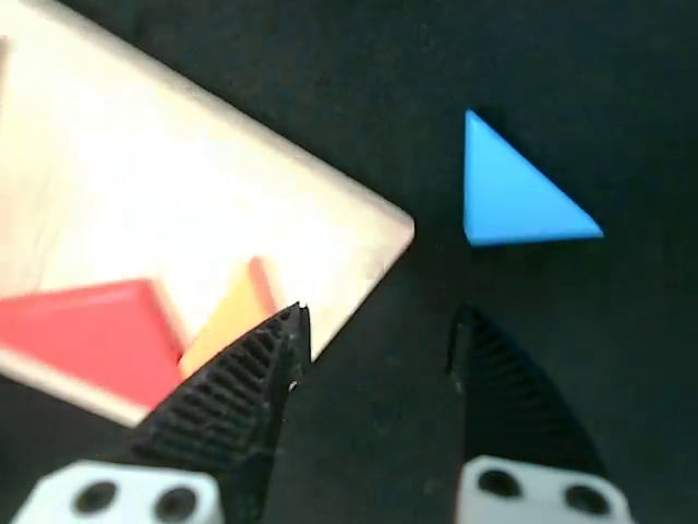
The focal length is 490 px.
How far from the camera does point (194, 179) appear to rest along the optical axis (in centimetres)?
13.9

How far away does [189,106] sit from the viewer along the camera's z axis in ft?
0.42

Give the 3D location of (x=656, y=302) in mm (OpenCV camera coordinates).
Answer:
(99, 15, 157)

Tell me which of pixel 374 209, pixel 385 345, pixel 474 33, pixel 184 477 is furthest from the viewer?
pixel 385 345

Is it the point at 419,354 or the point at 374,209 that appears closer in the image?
the point at 374,209

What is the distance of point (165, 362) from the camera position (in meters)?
0.17

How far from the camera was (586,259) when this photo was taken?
14.9 centimetres

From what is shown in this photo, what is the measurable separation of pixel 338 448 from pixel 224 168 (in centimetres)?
11.8

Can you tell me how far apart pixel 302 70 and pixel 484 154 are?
5.0 centimetres

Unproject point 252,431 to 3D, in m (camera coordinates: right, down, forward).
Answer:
(-0.016, 0.031, 0.088)

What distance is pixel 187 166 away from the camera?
0.14m

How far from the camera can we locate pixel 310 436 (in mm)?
190

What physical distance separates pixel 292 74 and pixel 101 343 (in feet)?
0.35

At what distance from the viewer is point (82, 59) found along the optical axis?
0.415 ft

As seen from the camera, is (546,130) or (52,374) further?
(52,374)

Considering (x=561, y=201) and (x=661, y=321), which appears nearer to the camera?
(x=561, y=201)

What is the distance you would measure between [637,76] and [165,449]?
135 millimetres

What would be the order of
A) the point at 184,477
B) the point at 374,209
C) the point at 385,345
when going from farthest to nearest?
the point at 385,345
the point at 374,209
the point at 184,477

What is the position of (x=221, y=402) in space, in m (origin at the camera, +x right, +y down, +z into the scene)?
(-0.023, 0.028, 0.094)

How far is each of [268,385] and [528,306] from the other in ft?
0.31

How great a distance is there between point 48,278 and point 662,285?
0.19 m

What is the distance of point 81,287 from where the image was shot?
15.6 centimetres

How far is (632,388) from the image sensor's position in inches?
6.87
